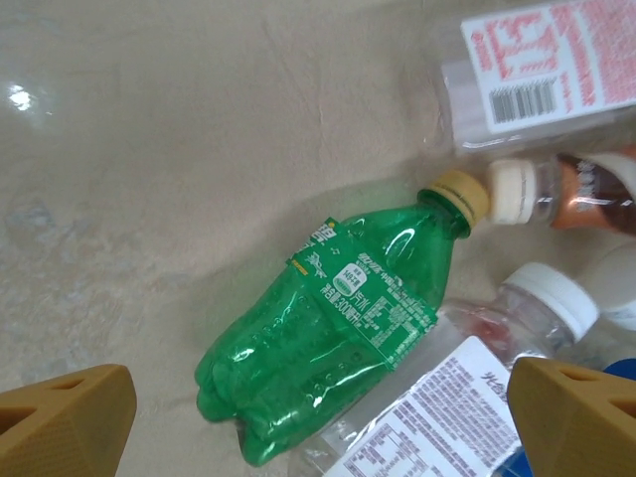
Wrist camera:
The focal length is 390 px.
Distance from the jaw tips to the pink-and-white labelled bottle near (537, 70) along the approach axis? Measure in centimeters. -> 11.0 centimetres in the pointing direction.
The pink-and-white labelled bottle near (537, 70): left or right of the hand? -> I'm going with right.
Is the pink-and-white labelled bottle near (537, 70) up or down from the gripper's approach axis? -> You'd move up.
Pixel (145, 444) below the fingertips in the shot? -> Yes.
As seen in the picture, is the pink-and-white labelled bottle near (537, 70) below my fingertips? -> No.
